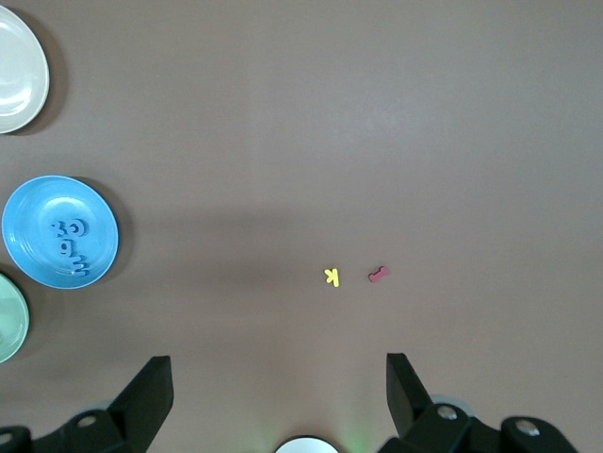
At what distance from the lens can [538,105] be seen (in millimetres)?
590

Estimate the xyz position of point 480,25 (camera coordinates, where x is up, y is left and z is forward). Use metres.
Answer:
(0.318, -0.278, 0.568)

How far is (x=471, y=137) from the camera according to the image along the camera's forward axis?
60.2 cm

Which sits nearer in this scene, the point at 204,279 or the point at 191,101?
the point at 191,101

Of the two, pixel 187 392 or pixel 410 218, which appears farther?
pixel 187 392

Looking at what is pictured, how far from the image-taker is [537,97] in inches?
23.13

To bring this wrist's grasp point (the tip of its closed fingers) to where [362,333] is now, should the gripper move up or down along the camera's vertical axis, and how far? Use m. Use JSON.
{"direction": "down", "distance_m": 0.135}

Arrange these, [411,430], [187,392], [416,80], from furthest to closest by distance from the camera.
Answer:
1. [187,392]
2. [416,80]
3. [411,430]

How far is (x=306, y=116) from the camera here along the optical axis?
1.968 ft

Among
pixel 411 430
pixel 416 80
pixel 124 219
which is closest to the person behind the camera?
pixel 411 430

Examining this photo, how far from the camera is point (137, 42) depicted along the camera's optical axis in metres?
0.582

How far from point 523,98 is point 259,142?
1.435ft

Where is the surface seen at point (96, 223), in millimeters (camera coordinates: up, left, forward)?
(8, 361, 631)

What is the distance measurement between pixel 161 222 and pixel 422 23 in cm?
54.1

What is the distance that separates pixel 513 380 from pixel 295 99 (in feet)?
2.145

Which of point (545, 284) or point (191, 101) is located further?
point (545, 284)

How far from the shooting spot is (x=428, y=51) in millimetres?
577

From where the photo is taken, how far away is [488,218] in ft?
2.059

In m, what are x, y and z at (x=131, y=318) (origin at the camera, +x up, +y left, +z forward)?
(-0.168, 0.320, 0.674)

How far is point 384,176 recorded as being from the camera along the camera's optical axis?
2.022 ft

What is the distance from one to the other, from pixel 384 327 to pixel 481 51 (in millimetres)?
491

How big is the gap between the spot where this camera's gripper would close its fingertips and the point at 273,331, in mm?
529

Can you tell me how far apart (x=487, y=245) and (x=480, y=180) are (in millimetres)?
116

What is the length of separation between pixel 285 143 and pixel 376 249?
241 millimetres

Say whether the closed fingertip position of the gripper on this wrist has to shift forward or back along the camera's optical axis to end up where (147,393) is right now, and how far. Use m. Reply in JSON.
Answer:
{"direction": "back", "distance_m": 0.039}

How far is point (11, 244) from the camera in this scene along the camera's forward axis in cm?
62.1

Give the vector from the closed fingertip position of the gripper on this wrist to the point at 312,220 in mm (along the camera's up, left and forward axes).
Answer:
(73, -26, 470)
